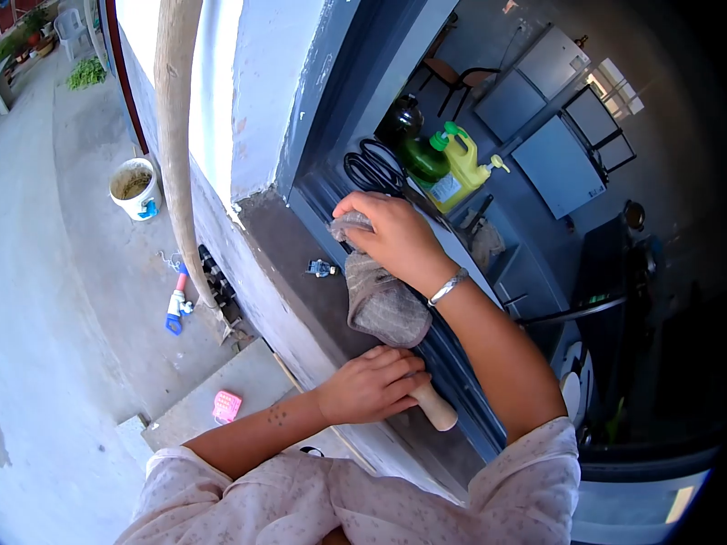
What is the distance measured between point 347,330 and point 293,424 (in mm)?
145

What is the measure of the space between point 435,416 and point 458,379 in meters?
0.063

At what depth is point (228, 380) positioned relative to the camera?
1.012m

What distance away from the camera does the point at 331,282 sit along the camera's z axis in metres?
0.377

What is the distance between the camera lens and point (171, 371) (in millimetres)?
1027

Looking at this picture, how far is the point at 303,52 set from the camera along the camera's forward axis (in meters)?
0.184

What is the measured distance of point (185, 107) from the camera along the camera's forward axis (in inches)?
7.47

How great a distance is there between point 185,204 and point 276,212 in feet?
0.438

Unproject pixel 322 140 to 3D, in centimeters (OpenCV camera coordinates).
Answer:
(-5.0, -17.1, 33.3)

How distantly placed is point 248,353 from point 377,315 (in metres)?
0.957

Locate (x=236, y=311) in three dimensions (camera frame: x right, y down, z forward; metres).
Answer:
(-0.613, 0.194, 1.252)

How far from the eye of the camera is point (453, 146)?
585 millimetres

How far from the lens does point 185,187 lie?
283mm

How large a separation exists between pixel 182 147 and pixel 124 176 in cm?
141.3

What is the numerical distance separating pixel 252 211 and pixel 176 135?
0.561 feet

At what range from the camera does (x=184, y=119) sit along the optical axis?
0.197 metres

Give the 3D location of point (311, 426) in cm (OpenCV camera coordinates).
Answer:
(-6.2, 19.7, 31.6)

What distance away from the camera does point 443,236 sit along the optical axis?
44.7 cm
